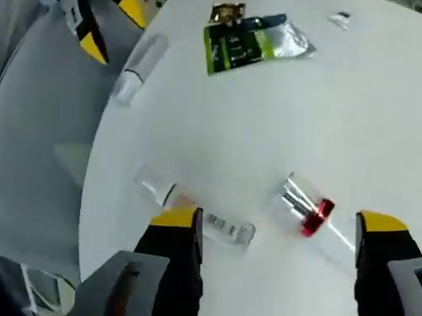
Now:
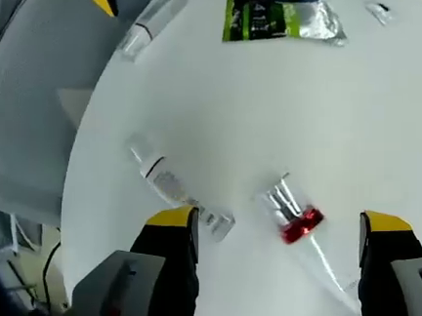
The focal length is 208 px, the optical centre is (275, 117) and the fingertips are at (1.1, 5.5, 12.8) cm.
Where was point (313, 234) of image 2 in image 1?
[329, 221]
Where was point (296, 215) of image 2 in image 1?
[309, 208]
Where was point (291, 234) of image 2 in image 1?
[309, 227]
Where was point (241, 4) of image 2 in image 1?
[217, 39]
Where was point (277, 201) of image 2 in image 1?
[289, 200]
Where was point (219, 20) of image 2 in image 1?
[201, 57]
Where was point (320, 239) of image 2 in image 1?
[337, 223]
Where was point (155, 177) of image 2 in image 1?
[172, 203]
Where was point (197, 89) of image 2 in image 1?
[194, 119]
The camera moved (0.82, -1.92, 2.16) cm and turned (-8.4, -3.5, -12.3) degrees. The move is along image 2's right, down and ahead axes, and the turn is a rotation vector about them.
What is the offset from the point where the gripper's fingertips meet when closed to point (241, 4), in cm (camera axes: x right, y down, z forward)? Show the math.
In image 1: (217, 39)
Lens distortion: too large to triangulate
Depth by eye ≈ 25.2 cm
Right of the camera ≈ -4.7 cm
Down from the camera ≈ -15.7 cm
From the fingertips = (right, down, depth) - fingertips = (-4.7, -15.7, 25.2) - (1.1, 5.5, 12.8) = (-5.8, -21.2, 12.4) cm
Is that point where the fingertips would close? no
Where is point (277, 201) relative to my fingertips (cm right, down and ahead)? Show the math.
In image 1: (289, 200)
Lens distortion: small
Without the rotation = (289, 200) rotated by (8.4, 3.5, 12.3) degrees = (287, 169)
Parallax in y = 169 - 201 = -32 px
Pixels from centre = 169 - 117 = 52 px
Depth = (focal length × move down - pixels from centre × move ahead) / parallax = (208 × (-1.92) - 52 × 2.16) / (-32) = (-399.36 - 112.32) / (-32) = -511.68 / (-32) = 16.0 cm
Right of the camera ≈ 0.2 cm
Down from the camera ≈ 6.8 cm
From the fingertips = (right, down, depth) - fingertips = (0.2, 6.8, 16.0) - (1.1, 5.5, 12.8) = (-0.9, 1.3, 3.2) cm
Is that point where the fingertips would close? no
